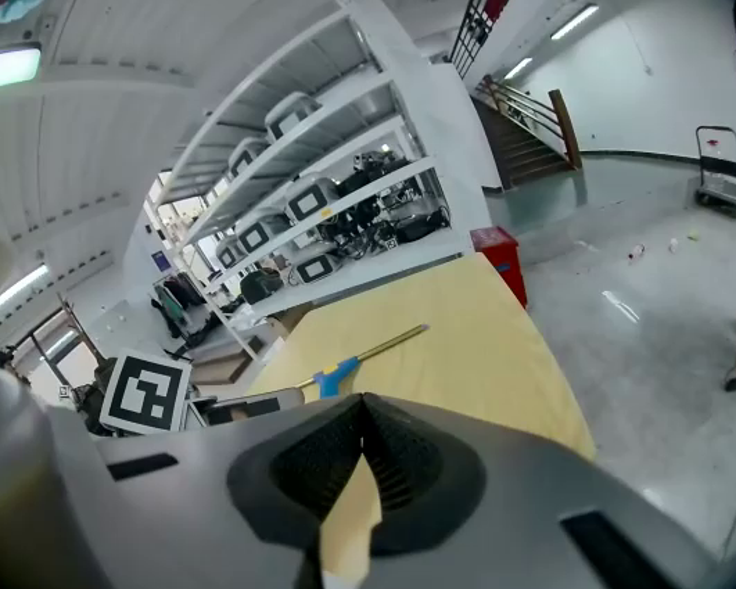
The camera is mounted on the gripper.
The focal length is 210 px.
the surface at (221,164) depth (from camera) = 1.37 m
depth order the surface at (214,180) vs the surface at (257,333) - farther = The surface at (257,333)
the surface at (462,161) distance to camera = 1.10 m
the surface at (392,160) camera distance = 1.08 m
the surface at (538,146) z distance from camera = 2.56 m
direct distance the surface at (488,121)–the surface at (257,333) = 4.52 m
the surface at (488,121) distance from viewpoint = 2.30 m
